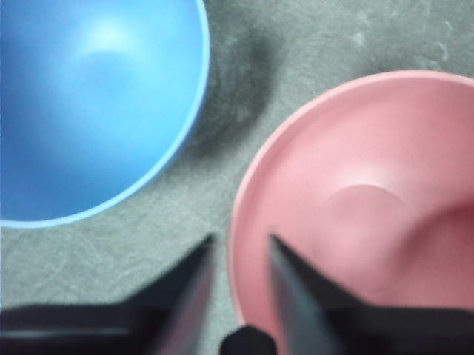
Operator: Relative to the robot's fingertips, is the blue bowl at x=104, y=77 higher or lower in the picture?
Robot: In the picture, the blue bowl at x=104, y=77 appears higher than the robot's fingertips.
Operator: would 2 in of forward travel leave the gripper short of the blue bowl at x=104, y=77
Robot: Yep
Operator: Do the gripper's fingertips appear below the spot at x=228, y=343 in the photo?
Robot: Nope.
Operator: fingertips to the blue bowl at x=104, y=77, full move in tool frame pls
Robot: The gripper should go 83 mm left, 55 mm up and 94 mm forward.
